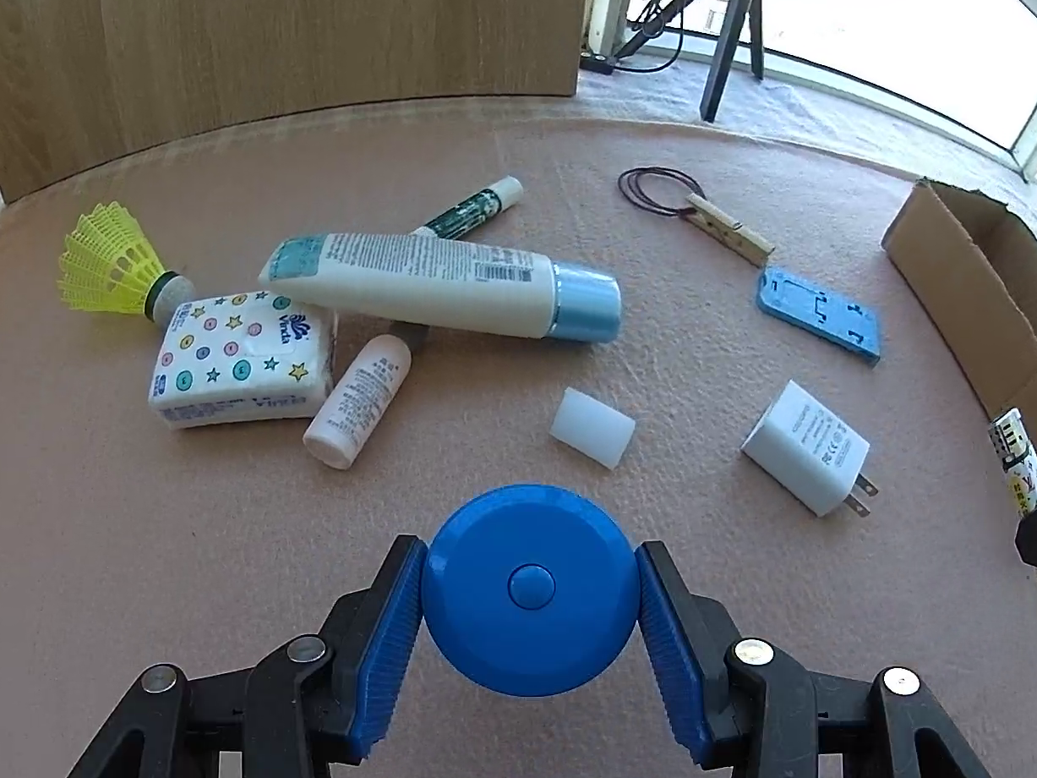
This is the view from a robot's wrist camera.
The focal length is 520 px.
Which is further into the scene, the tripod or the white foam block? -> the tripod
Find which of the wooden board and the lotion tube lies farther from the camera. -> the wooden board
Which is the closer of the two, the small white bottle or the blue phone stand? -> the small white bottle
